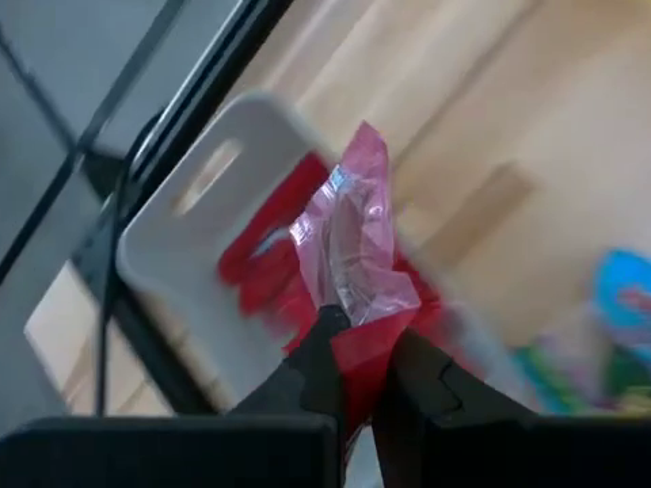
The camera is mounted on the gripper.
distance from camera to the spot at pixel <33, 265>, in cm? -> I'd say 168.0 cm.
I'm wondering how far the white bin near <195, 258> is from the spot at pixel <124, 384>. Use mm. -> My estimate is 150 mm.
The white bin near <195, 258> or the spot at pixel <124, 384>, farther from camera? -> The spot at pixel <124, 384>, it's more distant.
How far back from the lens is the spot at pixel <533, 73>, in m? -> 0.243 m from the camera.
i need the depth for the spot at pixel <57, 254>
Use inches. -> Its depth is about 63.9 in.
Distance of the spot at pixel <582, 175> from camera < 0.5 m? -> yes
